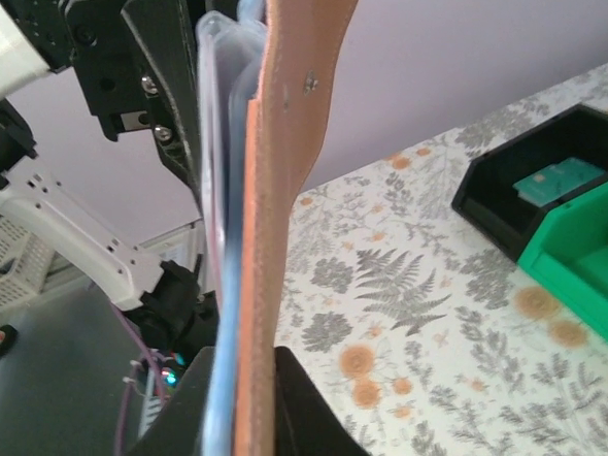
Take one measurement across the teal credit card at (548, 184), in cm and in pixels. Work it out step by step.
Actual span ≈ 8.5 cm
Edges: (521, 198), (589, 164)
Apparent span = √((589 - 521)² + (198 - 164)²) = 76 px
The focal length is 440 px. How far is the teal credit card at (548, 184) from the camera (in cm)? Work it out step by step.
Distance from the camera = focal length · actual span / apparent span = 440 · 8.5 / 76 = 49.2 cm
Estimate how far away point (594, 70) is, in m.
0.664
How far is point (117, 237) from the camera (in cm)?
49.1
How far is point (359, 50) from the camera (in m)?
0.679
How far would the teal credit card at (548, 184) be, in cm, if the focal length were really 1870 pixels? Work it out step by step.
Distance from the camera = focal length · actual span / apparent span = 1870 · 8.5 / 76 = 209.1 cm
